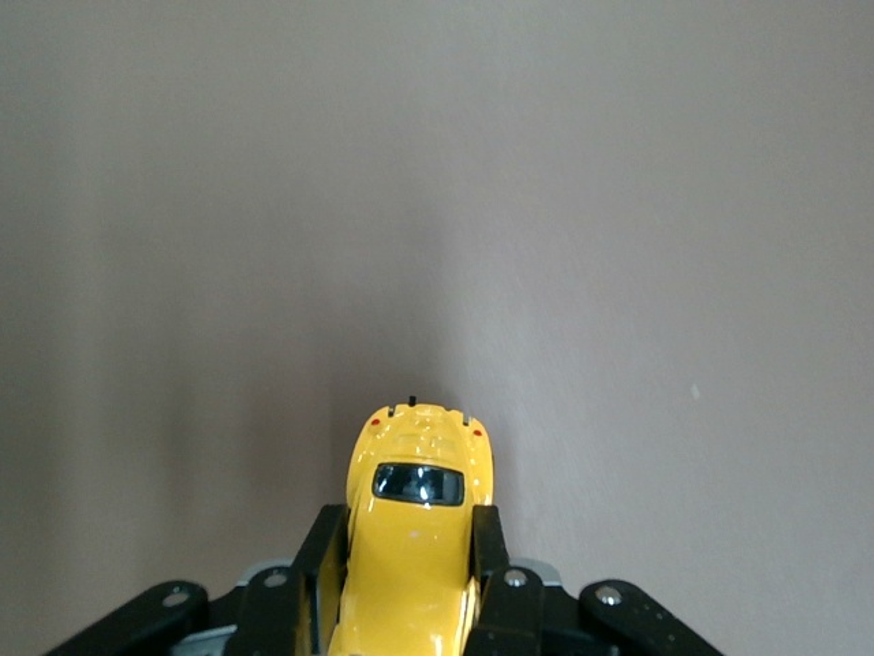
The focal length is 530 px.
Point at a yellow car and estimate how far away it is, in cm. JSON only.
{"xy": [419, 468], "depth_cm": 14.7}
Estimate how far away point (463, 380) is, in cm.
20.6
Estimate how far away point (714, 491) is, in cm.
20.5
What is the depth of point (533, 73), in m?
0.212
